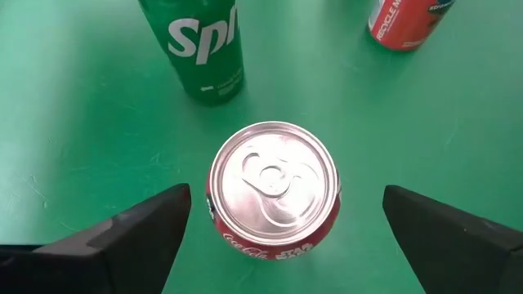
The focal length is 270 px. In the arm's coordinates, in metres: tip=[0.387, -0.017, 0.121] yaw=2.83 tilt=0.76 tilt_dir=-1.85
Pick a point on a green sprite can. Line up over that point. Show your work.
Green sprite can: at (203, 45)
Going straight down, the gripper lands at: (288, 195)
Gap right in the picture ≈ -0.055 m
Gap up in the picture ≈ 0.115 m
Picture right, in the arm's axes = (cos(yaw), sin(yaw)) = (cos(2.83), sin(2.83)) = (-0.952, 0.307)
Picture up, in the arm's axes = (-sin(yaw), cos(yaw)) = (-0.307, -0.952)
Move = gap right × picture right + gap up × picture up = -0.055 × (-0.952, 0.307) + 0.115 × (-0.307, -0.952) = (0.017, -0.126) m
New position = tip + move = (0.387, -0.017) + (0.017, -0.126) = (0.404, -0.143) m
Length of the move = √(0.017² + (-0.126)²) = 0.127 m
Lined up already (within 0.02 m)? 0.127 ≥ 0.02, so no
